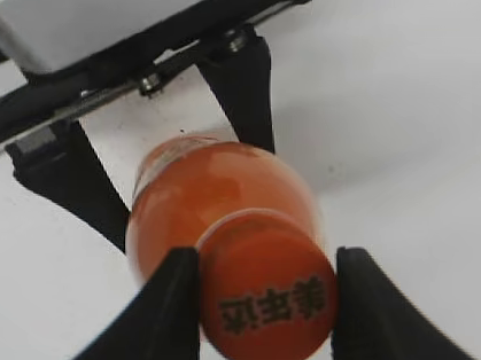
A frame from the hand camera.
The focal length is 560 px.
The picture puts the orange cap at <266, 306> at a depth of 11cm.
